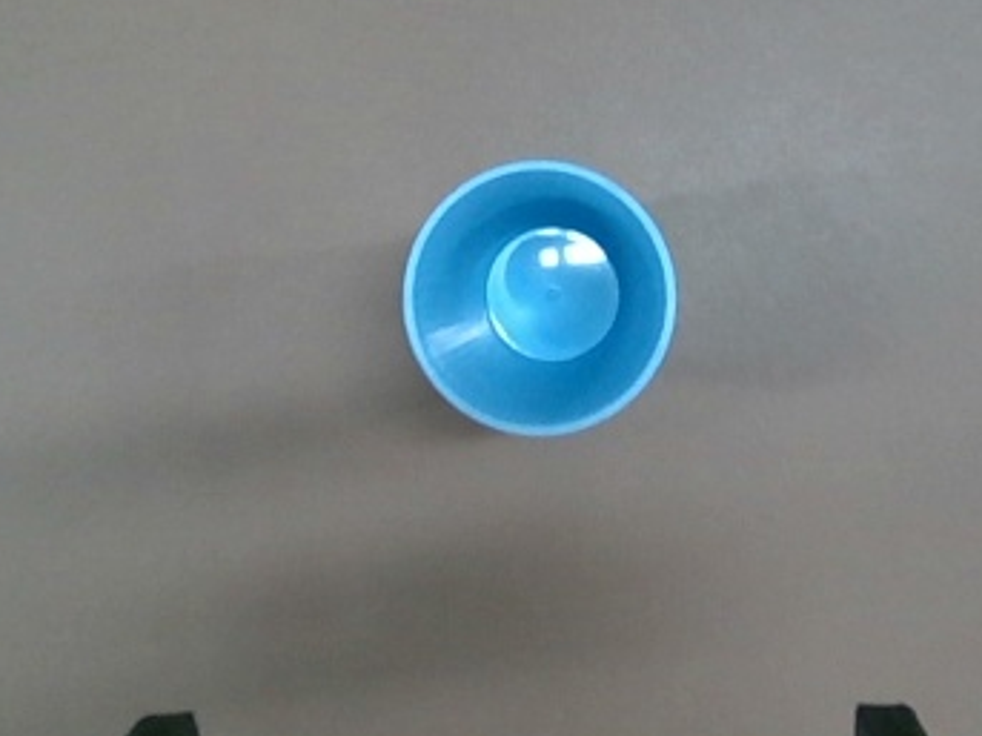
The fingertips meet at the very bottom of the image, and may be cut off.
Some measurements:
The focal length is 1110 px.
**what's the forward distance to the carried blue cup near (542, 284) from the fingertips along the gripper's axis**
27.2 centimetres

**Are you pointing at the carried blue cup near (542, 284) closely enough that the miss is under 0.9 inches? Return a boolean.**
false

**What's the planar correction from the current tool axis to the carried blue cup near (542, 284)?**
left: 1.0 centimetres and up: 4.4 centimetres

